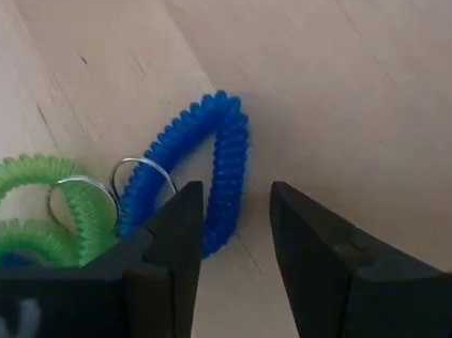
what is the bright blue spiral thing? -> It's a stretchy plastic coil keychain, looped on the table.
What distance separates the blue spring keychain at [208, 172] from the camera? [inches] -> 4.5 in
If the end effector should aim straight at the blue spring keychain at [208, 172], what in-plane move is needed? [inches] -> 0.4 in left, 0.3 in up
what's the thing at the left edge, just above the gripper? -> It's a green coiled plastic band with a metal ring on it.
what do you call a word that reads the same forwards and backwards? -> It's called a palindrome.
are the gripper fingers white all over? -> No, the gripper fingers are black.
